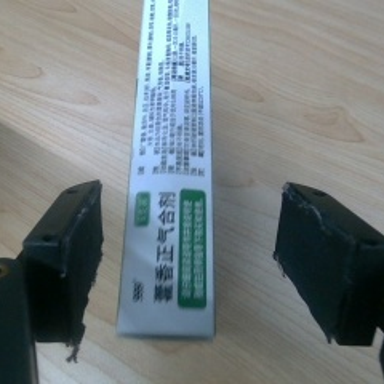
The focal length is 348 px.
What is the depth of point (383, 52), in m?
0.244
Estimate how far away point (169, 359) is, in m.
0.178
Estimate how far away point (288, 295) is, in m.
0.186
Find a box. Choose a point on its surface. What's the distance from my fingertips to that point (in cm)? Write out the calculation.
Where the fingertips would meet: at (183, 218), depth: about 11.2 cm
Box: at (174, 192), depth: about 11.1 cm
Forward = object depth - fingertip depth = 11.1 - 11.2 = -0.1 cm
Right of the fingertips: about -0.3 cm
Down from the fingertips: about -0.8 cm
Straight-line distance = sqrt(forward^2 + right^2 + down^2) = sqrt((-0.1)^2 + (-0.3)^2 + (-0.8)^2) = 0.9 cm
